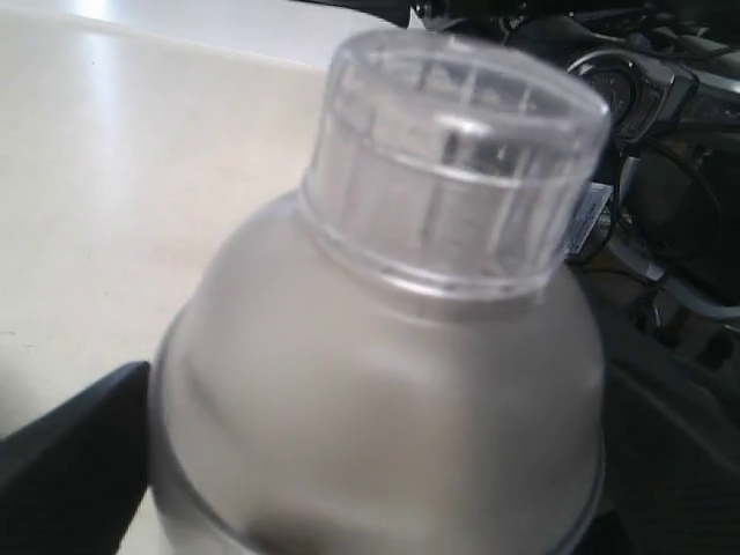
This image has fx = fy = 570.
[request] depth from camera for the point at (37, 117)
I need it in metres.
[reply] 0.517 m from the camera.
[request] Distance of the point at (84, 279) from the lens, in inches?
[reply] Around 14.0 in.
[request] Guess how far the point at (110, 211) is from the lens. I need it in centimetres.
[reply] Looks like 42.0 cm.
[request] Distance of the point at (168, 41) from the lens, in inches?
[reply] Somewhere near 29.8 in.
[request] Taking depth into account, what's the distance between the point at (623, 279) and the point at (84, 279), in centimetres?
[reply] Estimated: 41.4 cm.
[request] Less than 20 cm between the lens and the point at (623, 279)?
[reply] No
